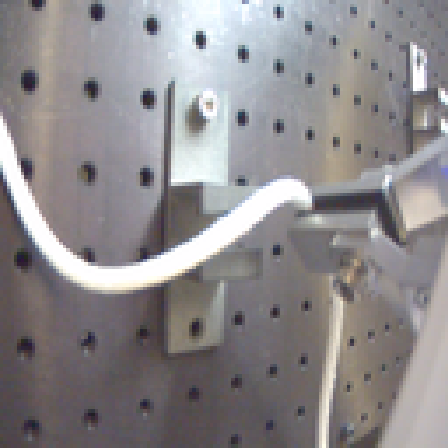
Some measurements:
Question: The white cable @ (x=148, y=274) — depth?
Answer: 11.0 cm

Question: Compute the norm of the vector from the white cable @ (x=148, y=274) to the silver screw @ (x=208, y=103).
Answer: 6.9 cm

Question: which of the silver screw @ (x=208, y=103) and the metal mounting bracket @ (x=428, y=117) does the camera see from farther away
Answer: the metal mounting bracket

